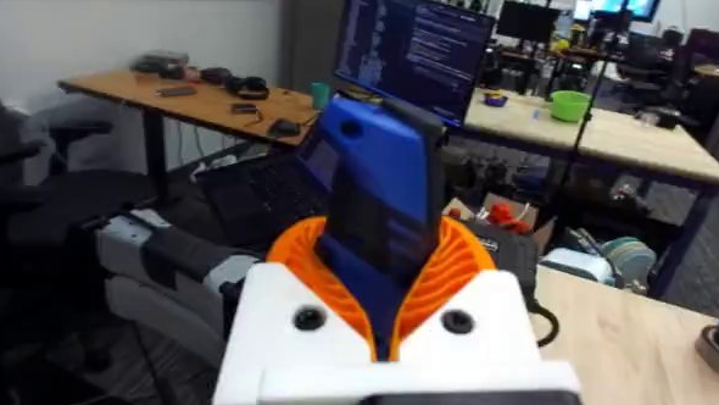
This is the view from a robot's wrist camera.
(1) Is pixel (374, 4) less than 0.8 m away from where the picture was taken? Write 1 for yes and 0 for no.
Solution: 0
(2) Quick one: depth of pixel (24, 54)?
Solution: approx. 1.92 m
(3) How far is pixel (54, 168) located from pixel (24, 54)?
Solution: approx. 0.53 m
